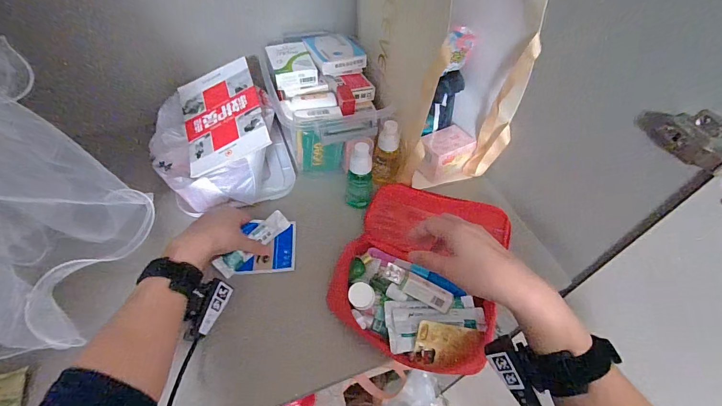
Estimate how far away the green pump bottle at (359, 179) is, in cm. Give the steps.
Edges: (364, 142), (358, 208)
True size: about 11.1 cm
Size in the image = sqrt((364 - 358)^2 + (208 - 142)^2) = 66 px
Focal length: about 340 px
Distance = focal length * true size / size in the image = 340 * 11.1 / 66 = 57.2 cm
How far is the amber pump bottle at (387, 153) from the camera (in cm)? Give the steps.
Edges: (387, 119), (384, 185)
True size: about 11.5 cm
Size in the image = sqrt((387 - 384)^2 + (185 - 119)^2) = 66 px
Distance = focal length * true size / size in the image = 340 * 11.5 / 66 = 59.2 cm
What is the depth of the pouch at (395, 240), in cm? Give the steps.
Edges: (437, 193), (398, 362)
True size: about 26.1 cm
Size in the image = sqrt((437 - 398)^2 + (362 - 193)^2) = 173 px
Distance = focal length * true size / size in the image = 340 * 26.1 / 173 = 51.3 cm
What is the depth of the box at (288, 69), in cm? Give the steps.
Edges: (269, 70), (314, 62)
True size: about 8.3 cm
Size in the image = sqrt((314 - 269)^2 + (70 - 62)^2) = 46 px
Distance = focal length * true size / size in the image = 340 * 8.3 / 46 = 61.3 cm
